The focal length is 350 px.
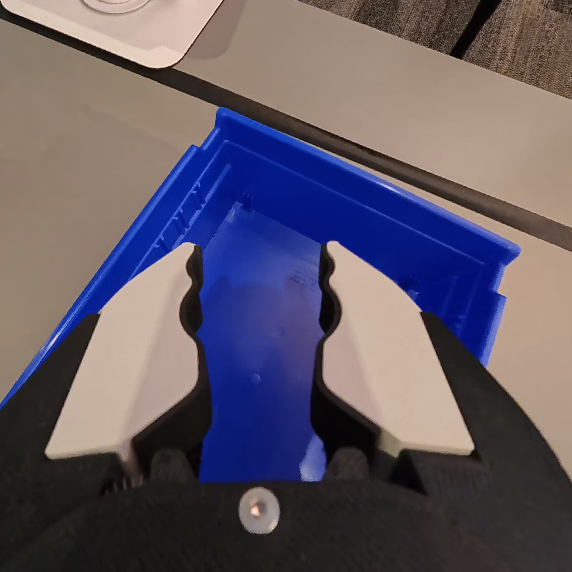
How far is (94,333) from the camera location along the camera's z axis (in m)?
0.09

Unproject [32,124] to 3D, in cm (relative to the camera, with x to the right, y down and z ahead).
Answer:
(-25.1, -16.1, 32.5)

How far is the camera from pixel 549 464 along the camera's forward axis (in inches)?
2.54

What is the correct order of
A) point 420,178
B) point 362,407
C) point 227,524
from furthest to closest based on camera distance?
point 420,178
point 362,407
point 227,524

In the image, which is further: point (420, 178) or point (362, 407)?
point (420, 178)

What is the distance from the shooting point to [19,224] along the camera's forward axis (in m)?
0.30

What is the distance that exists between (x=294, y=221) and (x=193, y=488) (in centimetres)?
26.8

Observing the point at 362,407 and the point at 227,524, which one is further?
the point at 362,407

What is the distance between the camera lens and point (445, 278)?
0.28 meters

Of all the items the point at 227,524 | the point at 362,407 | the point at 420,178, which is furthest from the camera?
the point at 420,178

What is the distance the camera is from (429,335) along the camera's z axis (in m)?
0.09

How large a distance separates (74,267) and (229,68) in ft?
0.85

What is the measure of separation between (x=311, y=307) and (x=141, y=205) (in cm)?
18.1

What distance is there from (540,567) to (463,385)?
0.03 metres

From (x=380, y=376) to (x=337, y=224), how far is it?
0.710 feet

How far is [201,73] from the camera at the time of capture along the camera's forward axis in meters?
0.36

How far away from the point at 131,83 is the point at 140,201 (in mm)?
139

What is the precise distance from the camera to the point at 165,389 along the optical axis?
2.87 inches

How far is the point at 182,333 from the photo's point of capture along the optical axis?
8.6 cm

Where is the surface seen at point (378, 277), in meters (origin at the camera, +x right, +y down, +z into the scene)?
(0.028, -0.003, 0.110)

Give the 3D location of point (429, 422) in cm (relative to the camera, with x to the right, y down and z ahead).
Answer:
(2.7, 2.6, 7.0)

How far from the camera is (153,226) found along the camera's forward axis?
0.22 metres
